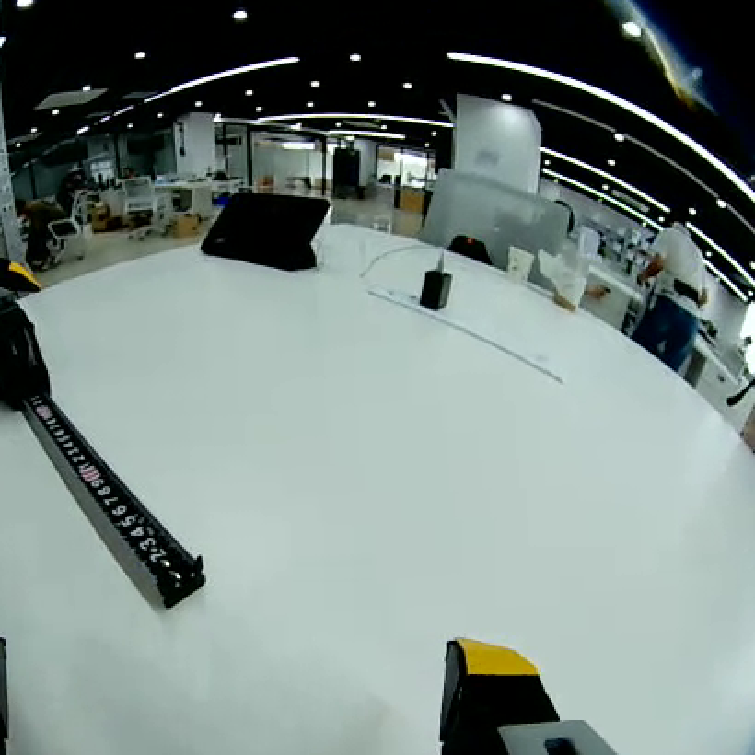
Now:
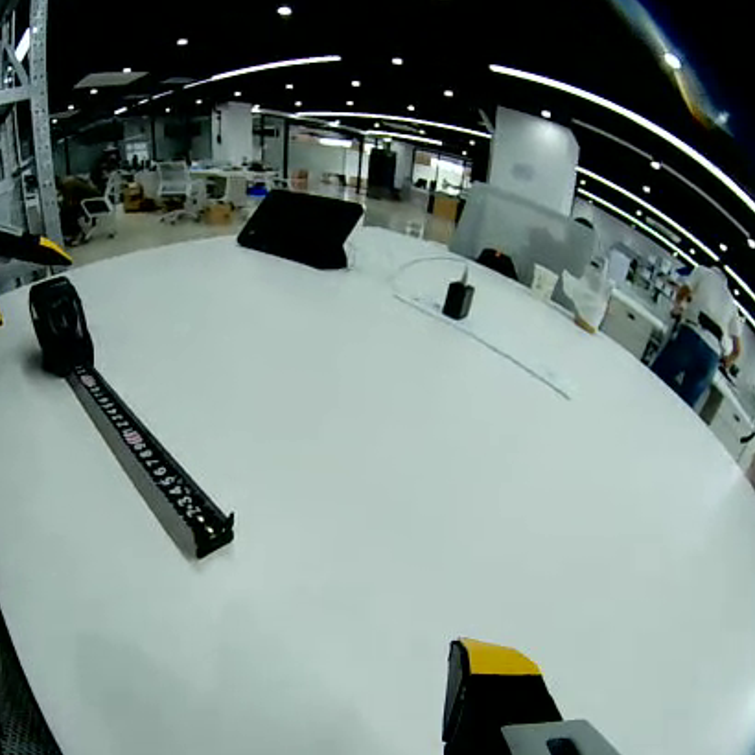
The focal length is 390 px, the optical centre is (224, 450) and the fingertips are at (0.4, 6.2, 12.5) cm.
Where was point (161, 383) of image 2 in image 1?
[121, 405]
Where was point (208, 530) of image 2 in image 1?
[175, 575]
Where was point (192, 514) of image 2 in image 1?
[157, 558]
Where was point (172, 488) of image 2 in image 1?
[133, 530]
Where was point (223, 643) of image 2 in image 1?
[201, 682]
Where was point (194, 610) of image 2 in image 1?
[167, 657]
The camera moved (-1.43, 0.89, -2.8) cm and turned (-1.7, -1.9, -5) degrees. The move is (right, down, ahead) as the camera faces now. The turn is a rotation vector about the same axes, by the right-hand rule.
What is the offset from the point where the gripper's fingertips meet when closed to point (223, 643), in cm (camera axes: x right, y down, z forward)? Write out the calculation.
In image 1: (201, 682)
Lens distortion: too large to triangulate
Estimated depth ≈ 17.9 cm
Right of the camera ≈ -0.1 cm
Down from the camera ≈ 9.7 cm
From the fingertips = (right, down, depth) − fingertips = (-0.1, 9.7, 17.9) − (0.4, 6.2, 12.5) = (-0.5, 3.5, 5.4) cm
Between the fingers? no
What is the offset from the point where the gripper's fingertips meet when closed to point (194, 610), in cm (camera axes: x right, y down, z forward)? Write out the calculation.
In image 1: (167, 657)
Lens distortion: too large to triangulate
Estimated depth ≈ 19.2 cm
Right of the camera ≈ -1.6 cm
Down from the camera ≈ 8.4 cm
From the fingertips = (right, down, depth) − fingertips = (-1.6, 8.4, 19.2) − (0.4, 6.2, 12.5) = (-2.0, 2.2, 6.7) cm
Between the fingers? no
